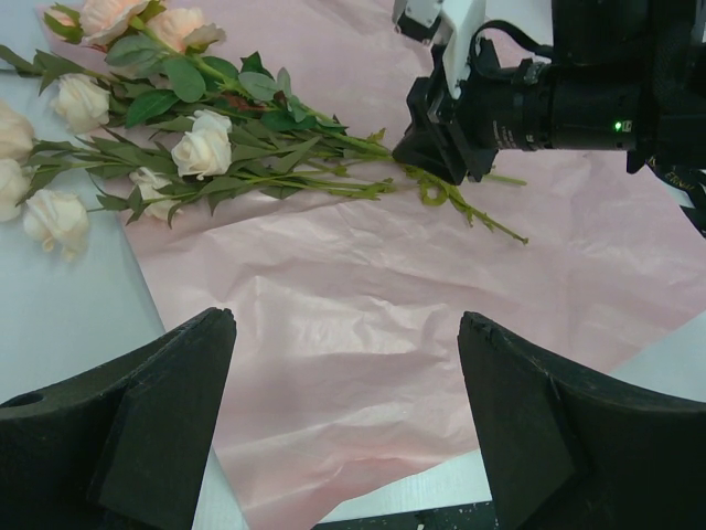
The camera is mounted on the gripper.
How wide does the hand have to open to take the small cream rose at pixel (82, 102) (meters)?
It's about 0.046 m across.
